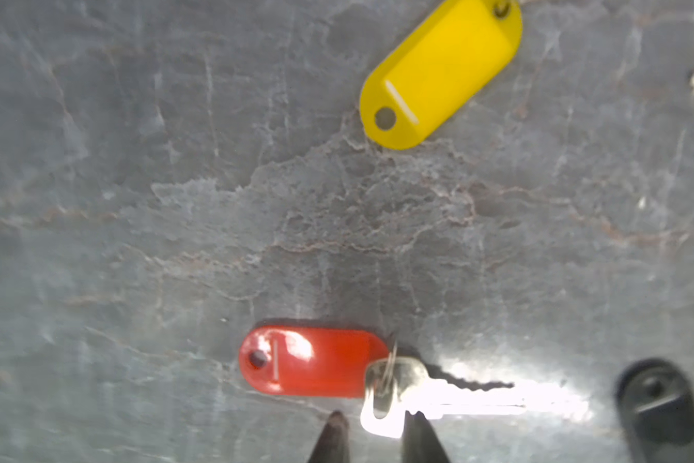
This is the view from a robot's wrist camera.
Which direction, right or left, takes the gripper farther from the red-tagged key at [293, 360]?
Options: right | left
right

Is the claw currently positioned left of the silver metal key at [414, 392]?
Options: Yes | No
Yes

